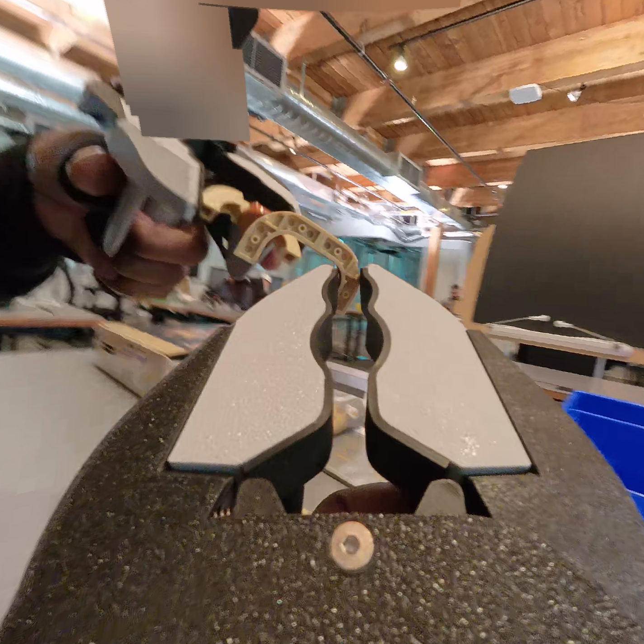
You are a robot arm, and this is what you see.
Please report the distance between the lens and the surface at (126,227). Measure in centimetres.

~16.0 centimetres

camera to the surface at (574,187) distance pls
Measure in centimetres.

~63.0 centimetres

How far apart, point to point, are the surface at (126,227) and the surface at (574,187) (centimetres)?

~76.4 centimetres

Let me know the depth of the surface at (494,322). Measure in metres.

~0.651 metres

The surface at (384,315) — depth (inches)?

~3.9 inches

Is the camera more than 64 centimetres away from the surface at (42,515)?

No

